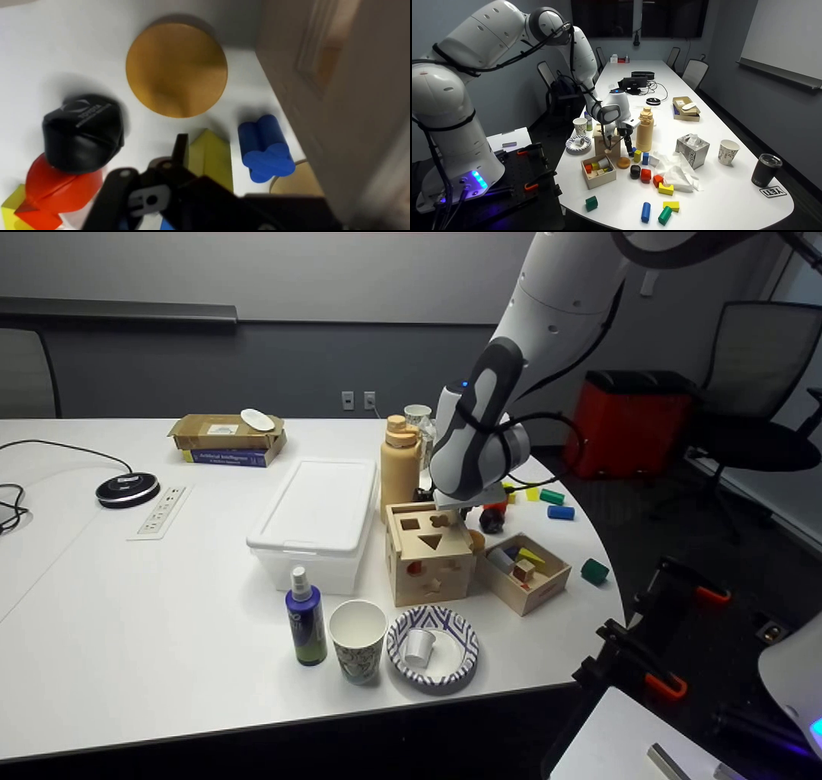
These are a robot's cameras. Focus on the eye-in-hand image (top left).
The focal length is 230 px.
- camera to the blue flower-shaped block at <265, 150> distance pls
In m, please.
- That's 0.173 meters.
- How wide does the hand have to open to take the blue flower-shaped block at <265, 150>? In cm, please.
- I'd say 3.5 centimeters.
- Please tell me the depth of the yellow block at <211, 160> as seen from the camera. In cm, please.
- Looks like 17.9 centimeters.
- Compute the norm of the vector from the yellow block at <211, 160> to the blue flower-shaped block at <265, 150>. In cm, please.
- Just about 4.1 centimeters.
